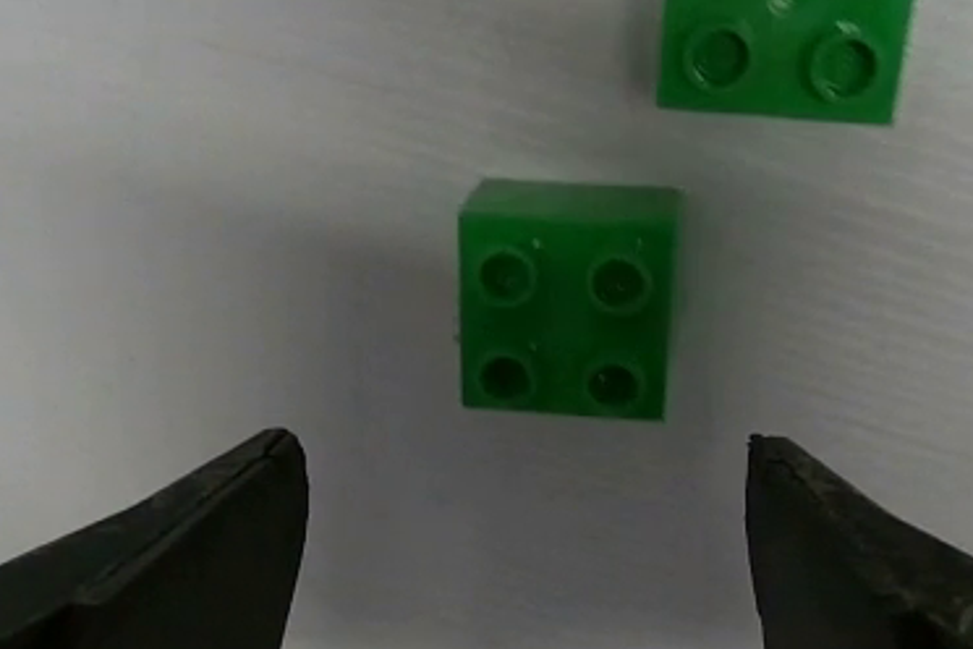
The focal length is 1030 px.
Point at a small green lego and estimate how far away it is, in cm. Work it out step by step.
Position in the image: (568, 299)
Edges: (556, 415), (571, 183)
Size in pixels = √((571 - 556)² + (415 - 183)²) = 232 px
True size ≈ 3.5 cm
Depth = focal length × true size / size in pixels = 1030 × 3.5 / 232 = 15.5 cm
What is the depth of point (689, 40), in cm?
13.0
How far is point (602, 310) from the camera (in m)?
0.146
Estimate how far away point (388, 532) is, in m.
0.193
